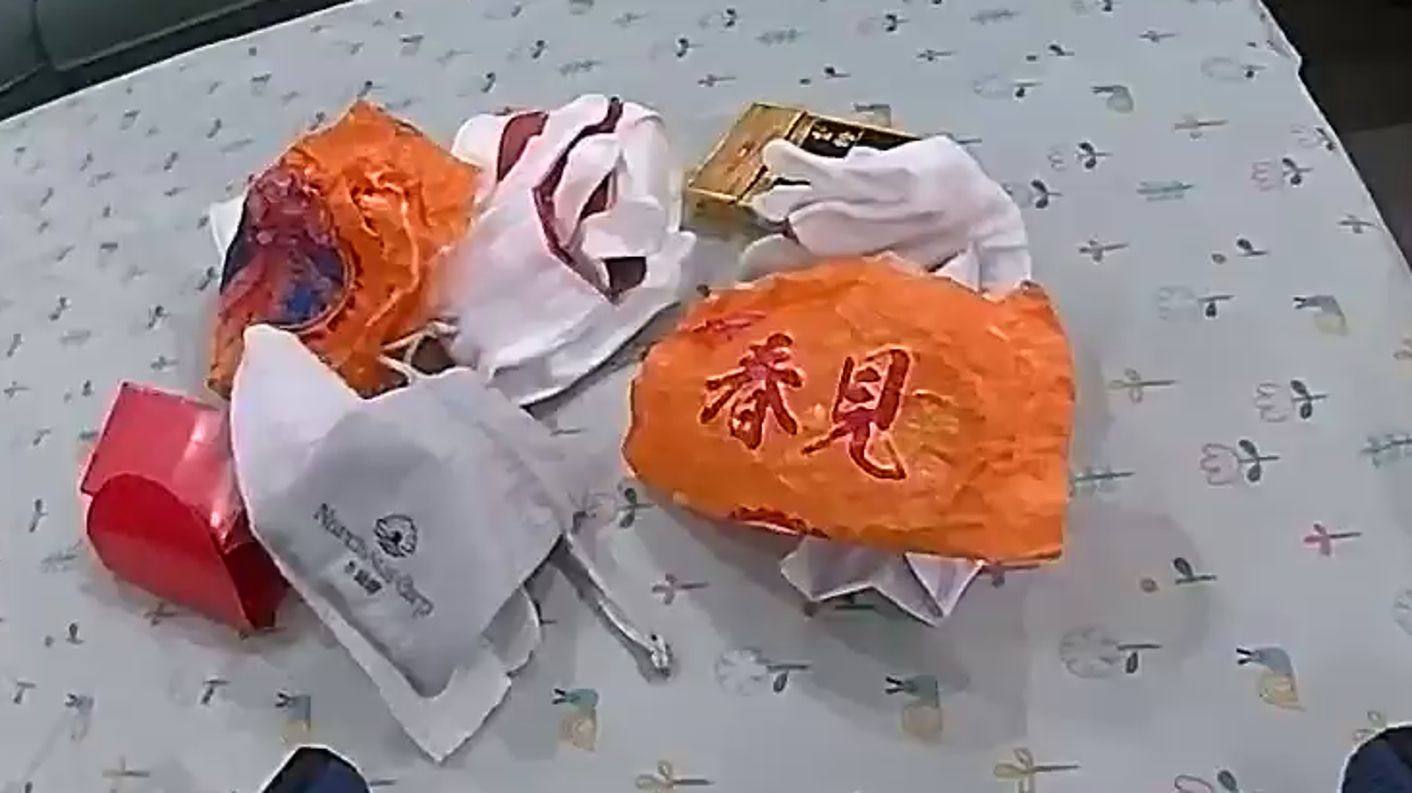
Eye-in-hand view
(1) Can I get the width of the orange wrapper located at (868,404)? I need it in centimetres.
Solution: 7.7cm
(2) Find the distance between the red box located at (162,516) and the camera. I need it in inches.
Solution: 13.6in
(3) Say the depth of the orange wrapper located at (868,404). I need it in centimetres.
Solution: 30.9cm
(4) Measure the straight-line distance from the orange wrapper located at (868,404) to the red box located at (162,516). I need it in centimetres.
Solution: 23.7cm
